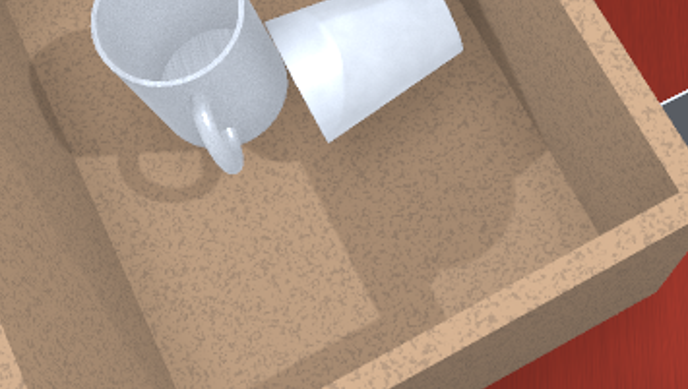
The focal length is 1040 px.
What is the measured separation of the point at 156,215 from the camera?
68.9 cm

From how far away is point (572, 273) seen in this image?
42.0cm

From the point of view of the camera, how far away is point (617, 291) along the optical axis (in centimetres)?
51.4

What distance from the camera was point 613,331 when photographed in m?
0.63

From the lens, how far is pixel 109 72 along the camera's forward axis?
0.72 metres

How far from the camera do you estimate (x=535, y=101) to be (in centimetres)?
61.8

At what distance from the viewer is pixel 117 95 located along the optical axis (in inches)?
28.16

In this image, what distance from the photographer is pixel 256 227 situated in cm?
67.6
